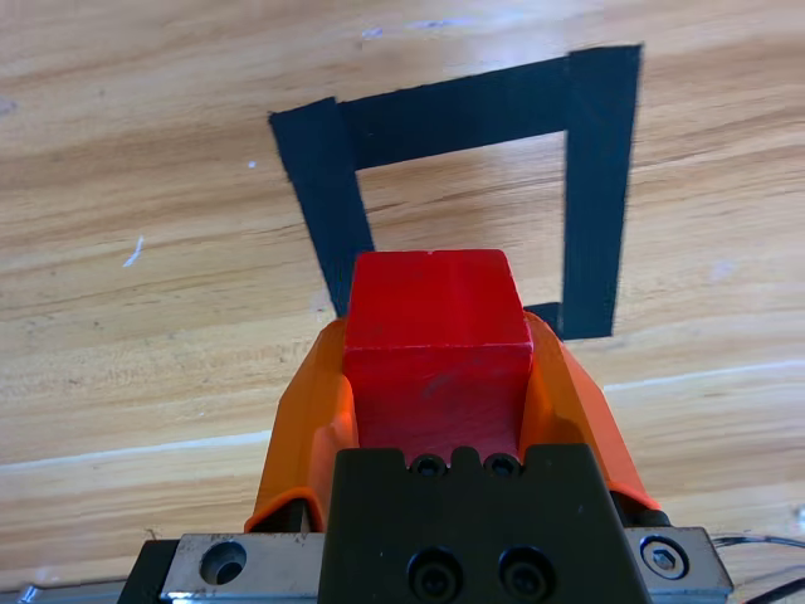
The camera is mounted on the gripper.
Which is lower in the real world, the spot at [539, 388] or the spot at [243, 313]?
spot at [243, 313]

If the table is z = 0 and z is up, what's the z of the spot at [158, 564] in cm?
10.8

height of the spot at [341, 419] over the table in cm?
7.9

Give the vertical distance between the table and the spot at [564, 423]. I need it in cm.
8.2

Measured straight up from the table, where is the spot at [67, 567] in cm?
0.0

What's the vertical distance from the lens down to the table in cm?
14.4

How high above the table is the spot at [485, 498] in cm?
10.4

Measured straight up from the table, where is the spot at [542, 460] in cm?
9.8

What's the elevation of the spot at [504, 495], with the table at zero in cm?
10.4

